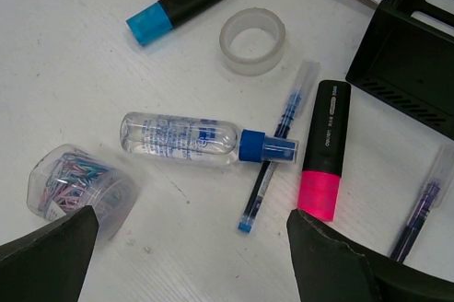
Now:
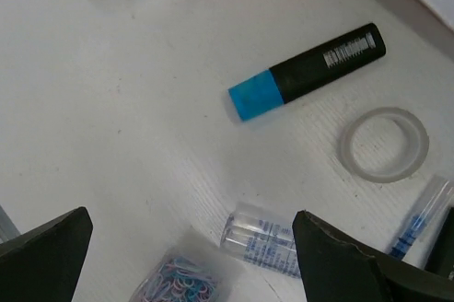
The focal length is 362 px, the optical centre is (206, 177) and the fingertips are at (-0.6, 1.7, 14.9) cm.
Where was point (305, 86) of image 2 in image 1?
[187, 11]
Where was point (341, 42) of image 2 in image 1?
out of view
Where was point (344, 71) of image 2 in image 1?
out of view
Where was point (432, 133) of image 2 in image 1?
[293, 33]
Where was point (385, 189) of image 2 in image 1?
[264, 82]
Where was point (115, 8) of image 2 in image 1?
out of view
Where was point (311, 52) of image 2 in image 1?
out of view
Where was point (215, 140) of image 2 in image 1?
[120, 68]
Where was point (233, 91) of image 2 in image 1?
[130, 21]
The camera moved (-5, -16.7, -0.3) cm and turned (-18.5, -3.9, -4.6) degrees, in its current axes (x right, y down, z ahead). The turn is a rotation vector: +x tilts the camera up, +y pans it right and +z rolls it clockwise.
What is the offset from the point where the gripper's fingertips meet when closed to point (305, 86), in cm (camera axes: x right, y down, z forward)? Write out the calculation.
In image 1: (187, 11)
Lens distortion: small
Corrected for the turn = (187, 11) rotated by (18.5, 3.9, 4.6) degrees = (232, -162)
Disparity in y = -162 - 86 = -248 px
Pixels from centre = -162 - 177 = -339 px
Depth = (focal length * move down - pixels from centre * move ahead) / disparity = (362 * (-16.7) - (-339) * (-0.3)) / (-248) = (-6045.4 - 101.7) / (-248) = -6147.1 / (-248) = 24.8 cm
Right of the camera = (x - centre x) * depth / focal length = (305 - 206) * 24.8 / 362 = 6.8 cm
Down from the camera = (y - centre y) * depth / focal length = (86 - 177) * 24.8 / 362 = -6.2 cm
From the fingertips = (right, down, depth) - fingertips = (6.8, -6.2, 24.8) - (-0.6, 1.7, 14.9) = (7.4, -7.9, 9.9) cm
Between the fingers? no
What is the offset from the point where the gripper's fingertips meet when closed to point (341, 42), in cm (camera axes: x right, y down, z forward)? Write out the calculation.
In image 1: out of view, so can't triangulate
Depth by eye ≈ 23.4 cm
Right of the camera = (x - centre x) * depth / focal length = (341 - 206) * 23.4 / 362 = 8.7 cm
Down from the camera = (y - centre y) * depth / focal length = (42 - 177) * 23.4 / 362 = -8.7 cm
From the fingertips = (right, down, depth) - fingertips = (8.7, -8.7, 23.4) - (-0.6, 1.7, 14.9) = (9.3, -10.4, 8.5) cm
Between the fingers? no
